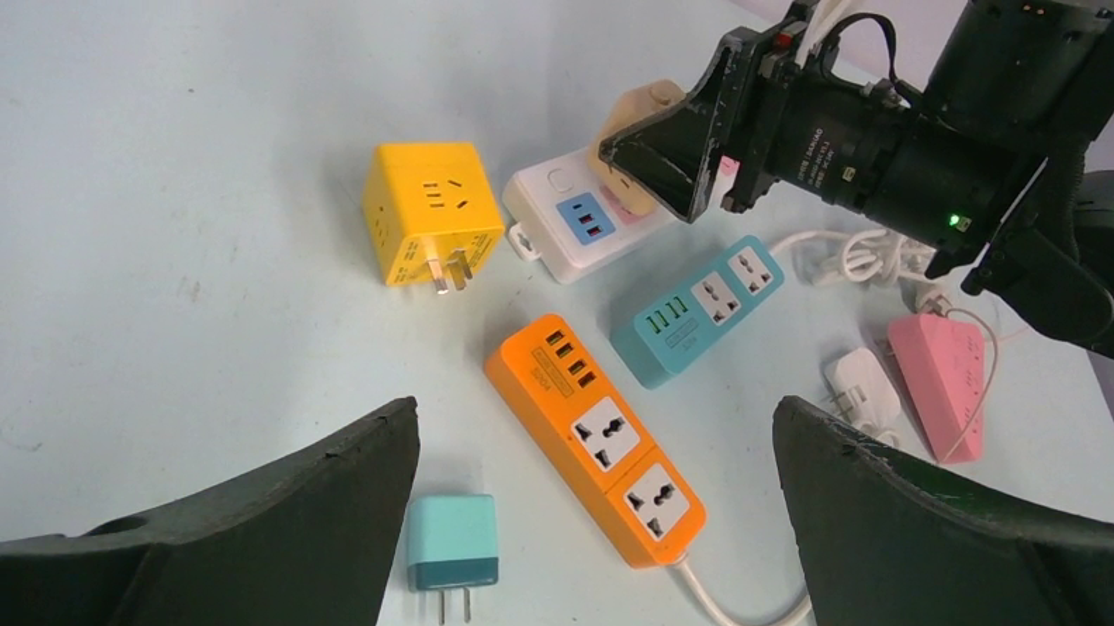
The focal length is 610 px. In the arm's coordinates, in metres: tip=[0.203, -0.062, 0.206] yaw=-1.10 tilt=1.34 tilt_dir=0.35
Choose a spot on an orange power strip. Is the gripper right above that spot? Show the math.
Orange power strip: at (639, 500)
Going straight down, the gripper lands at: (434, 519)
Offset right in the image ≈ 0.115 m
Offset up in the image ≈ 0.019 m
Image right, in the arm's axes = (cos(yaw), sin(yaw)) = (cos(-1.10), sin(-1.10)) = (0.454, -0.891)
Image up, in the arm's axes = (-sin(yaw), cos(yaw)) = (0.891, 0.454)
Move = offset right * image right + offset up * image up = 0.115 * (0.454, -0.891) + 0.019 * (0.891, 0.454) = (0.069, -0.094) m
New position = tip + move = (0.203, -0.062) + (0.069, -0.094) = (0.272, -0.156) m
Distance to move = sqrt(0.069^2 + (-0.094)^2) = 0.117 m
Lined up (within 0.02 m)? 0.117 >= 0.02, so no
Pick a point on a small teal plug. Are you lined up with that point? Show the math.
Small teal plug: at (449, 519)
Going straight down, the gripper lands at: (434, 519)
Offset right in the image ≈ 0.008 m
Offset up in the image ≈ 0.000 m
Image right, in the arm's axes = (cos(yaw), sin(yaw)) = (cos(-1.10), sin(-1.10)) = (0.454, -0.891)
Image up, in the arm's axes = (-sin(yaw), cos(yaw)) = (0.891, 0.454)
Move = offset right * image right + offset up * image up = 0.008 * (0.454, -0.891) + 0.000 * (0.891, 0.454) = (0.004, -0.007) m
New position = tip + move = (0.203, -0.062) + (0.004, -0.007) = (0.207, -0.069) m
Distance to move = sqrt(0.004^2 + (-0.007)^2) = 0.008 m
Lined up (within 0.02 m)? 0.008 < 0.02, so yes
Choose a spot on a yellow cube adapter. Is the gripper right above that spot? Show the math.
Yellow cube adapter: at (432, 217)
Going straight down, the gripper lands at: (434, 519)
Offset right in the image ≈ -0.024 m
Offset up in the image ≈ 0.148 m
Image right, in the arm's axes = (cos(yaw), sin(yaw)) = (cos(-1.10), sin(-1.10)) = (0.454, -0.891)
Image up, in the arm's axes = (-sin(yaw), cos(yaw)) = (0.891, 0.454)
Move = offset right * image right + offset up * image up = -0.024 * (0.454, -0.891) + 0.148 * (0.891, 0.454) = (0.121, 0.089) m
New position = tip + move = (0.203, -0.062) + (0.121, 0.089) = (0.324, 0.027) m
Distance to move = sqrt(0.121^2 + 0.089^2) = 0.150 m
Lined up (within 0.02 m)? 0.150 >= 0.02, so no
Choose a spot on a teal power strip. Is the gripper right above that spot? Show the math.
Teal power strip: at (673, 331)
Going straight down, the gripper lands at: (434, 519)
Offset right in the image ≈ 0.145 m
Offset up in the image ≈ 0.132 m
Image right, in the arm's axes = (cos(yaw), sin(yaw)) = (cos(-1.10), sin(-1.10)) = (0.454, -0.891)
Image up, in the arm's axes = (-sin(yaw), cos(yaw)) = (0.891, 0.454)
Move = offset right * image right + offset up * image up = 0.145 * (0.454, -0.891) + 0.132 * (0.891, 0.454) = (0.183, -0.069) m
New position = tip + move = (0.203, -0.062) + (0.183, -0.069) = (0.386, -0.131) m
Distance to move = sqrt(0.183^2 + (-0.069)^2) = 0.196 m
Lined up (within 0.02 m)? 0.196 >= 0.02, so no
